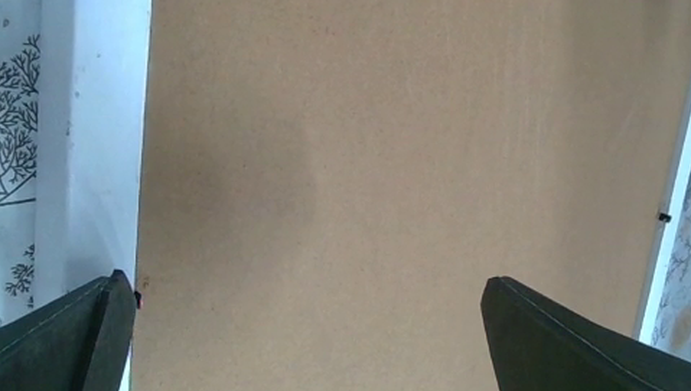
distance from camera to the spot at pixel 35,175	15.6cm
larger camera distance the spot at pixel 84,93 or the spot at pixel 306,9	The spot at pixel 306,9
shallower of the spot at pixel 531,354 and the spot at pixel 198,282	The spot at pixel 531,354
